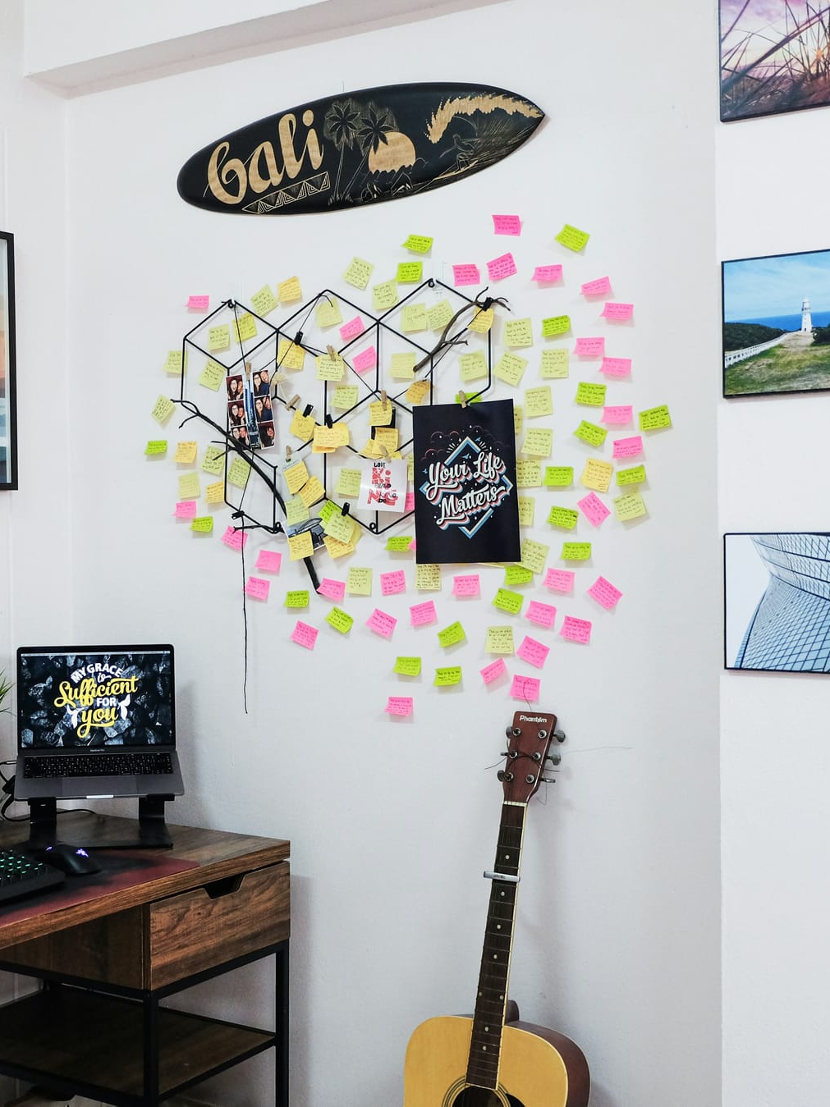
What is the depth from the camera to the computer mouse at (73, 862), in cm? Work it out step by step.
Opposite edges: (38, 853), (100, 870)
True span parallel to the image plane ≈ 12.1 cm
Apparent span = sqrt((100 - 38)^2 + (870 - 853)^2) = 64 px
Focal length ≈ 1270 px
Distance from the camera = focal length * true span / apparent span = 1270 * 12.1 / 64 = 240.1 cm
